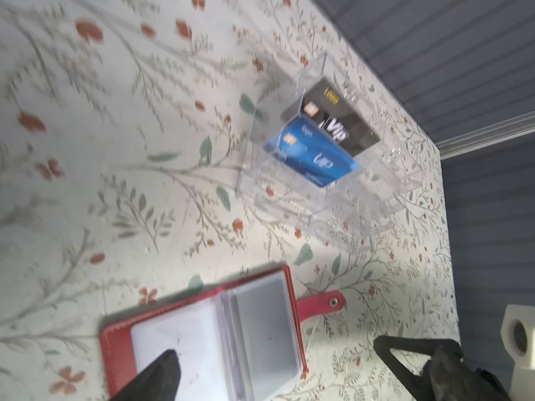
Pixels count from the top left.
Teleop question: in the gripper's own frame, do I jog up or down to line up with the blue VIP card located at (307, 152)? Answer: up
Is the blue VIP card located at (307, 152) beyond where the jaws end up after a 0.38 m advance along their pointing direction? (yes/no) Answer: no
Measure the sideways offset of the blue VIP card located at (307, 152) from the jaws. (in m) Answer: right by 0.004 m
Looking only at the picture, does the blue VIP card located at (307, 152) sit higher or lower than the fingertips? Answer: higher
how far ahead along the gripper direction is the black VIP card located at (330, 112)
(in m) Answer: ~0.179 m
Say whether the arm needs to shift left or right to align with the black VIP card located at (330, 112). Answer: right
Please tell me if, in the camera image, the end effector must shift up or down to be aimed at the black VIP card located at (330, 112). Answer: up
